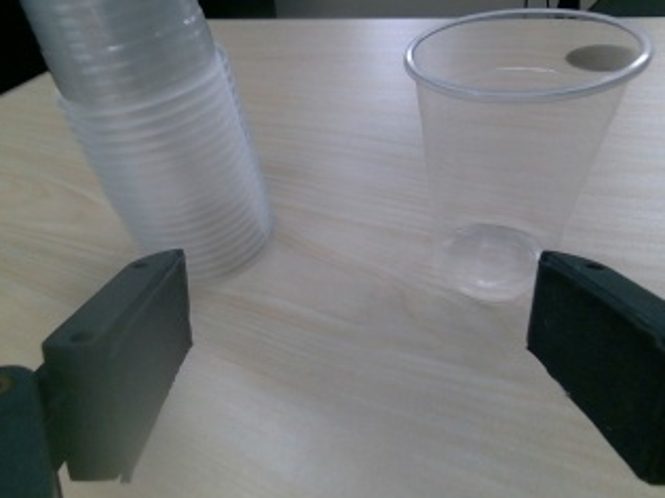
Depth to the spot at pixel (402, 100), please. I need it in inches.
I'd say 13.1 inches.
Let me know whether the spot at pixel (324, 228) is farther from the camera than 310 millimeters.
no
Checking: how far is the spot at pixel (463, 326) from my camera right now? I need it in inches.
7.2 inches from the camera.
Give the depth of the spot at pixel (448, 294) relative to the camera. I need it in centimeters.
I'd estimate 19.4 centimeters.
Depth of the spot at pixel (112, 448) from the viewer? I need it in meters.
It's 0.069 meters away.
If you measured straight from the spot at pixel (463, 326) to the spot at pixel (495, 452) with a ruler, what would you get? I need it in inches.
My estimate is 2.0 inches.
